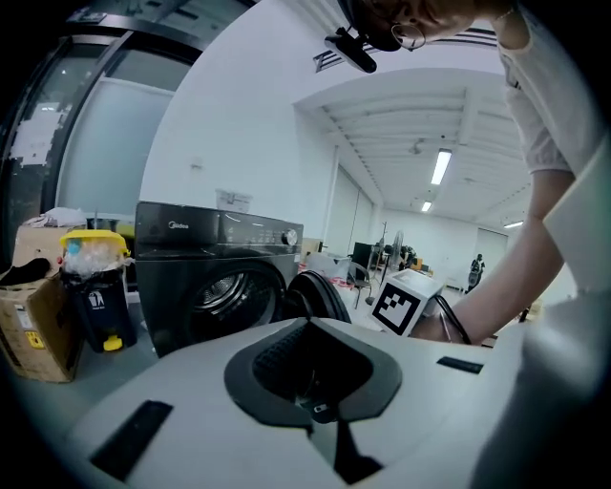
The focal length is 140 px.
Prompt: Between the washer seen at column 211, row 277 and pixel column 259, row 302, which is nearer the lens?
Response: The washer seen at column 211, row 277

Prompt: Give me the depth of pixel column 265, row 122.
Response: 1171 mm

Prompt: How much distance lies between pixel column 288, row 113 and the washer seen at column 211, row 277, point to point?
Response: 1896 mm

Prompt: How far back from the lens is pixel column 257, row 226?
Response: 452 mm

Prompt: Say the depth of pixel column 330, row 120.
Response: 1775 mm

Prompt: I need to know: is pixel column 249, row 223 nearer the camera than pixel column 288, row 113 is?
Response: Yes

Prompt: Please verify whether the lens is less than 3000 mm from pixel column 317, row 143.
Response: Yes

Prompt: distance from pixel column 330, row 120 to pixel column 317, row 143?
Response: 487 mm

